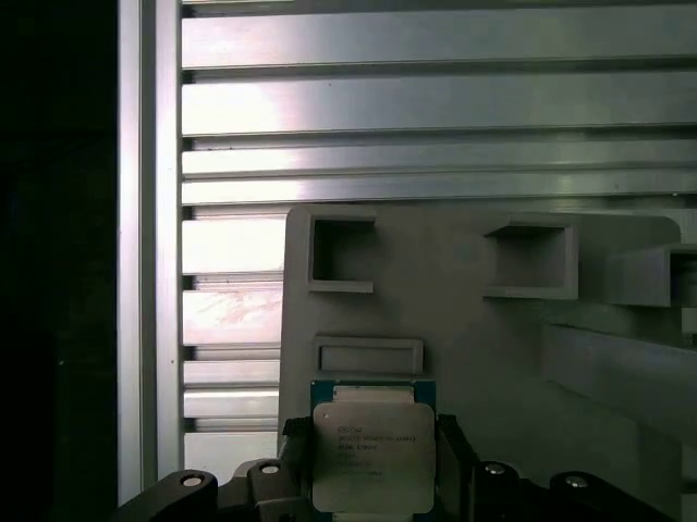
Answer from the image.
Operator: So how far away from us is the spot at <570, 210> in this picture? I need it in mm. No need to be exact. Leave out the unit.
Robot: 244
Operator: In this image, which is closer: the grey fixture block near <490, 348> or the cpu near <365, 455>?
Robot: cpu
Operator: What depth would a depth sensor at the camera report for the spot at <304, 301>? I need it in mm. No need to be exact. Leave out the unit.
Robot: 237
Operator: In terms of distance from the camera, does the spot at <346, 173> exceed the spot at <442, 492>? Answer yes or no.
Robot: Yes.
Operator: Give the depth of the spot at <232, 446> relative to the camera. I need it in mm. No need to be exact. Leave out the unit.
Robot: 240
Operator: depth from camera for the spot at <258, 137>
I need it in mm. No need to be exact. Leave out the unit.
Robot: 249
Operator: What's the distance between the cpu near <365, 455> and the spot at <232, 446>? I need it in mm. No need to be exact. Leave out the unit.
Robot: 120
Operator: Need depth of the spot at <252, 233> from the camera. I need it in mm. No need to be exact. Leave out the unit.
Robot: 245
